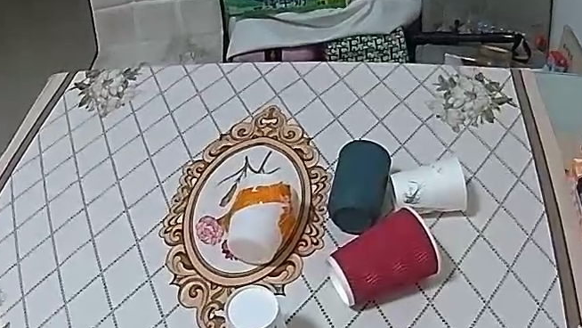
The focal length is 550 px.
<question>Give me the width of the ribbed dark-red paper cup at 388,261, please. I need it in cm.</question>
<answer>Something like 8.4 centimetres.</answer>
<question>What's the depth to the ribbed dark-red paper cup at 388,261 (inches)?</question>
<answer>26.0 inches from the camera.</answer>
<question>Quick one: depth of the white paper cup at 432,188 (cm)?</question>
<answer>Depth: 78.2 centimetres.</answer>
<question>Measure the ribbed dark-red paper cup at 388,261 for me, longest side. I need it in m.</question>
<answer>Probably 0.137 metres.</answer>
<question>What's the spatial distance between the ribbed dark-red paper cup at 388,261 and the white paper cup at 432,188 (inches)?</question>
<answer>Around 6.8 inches.</answer>
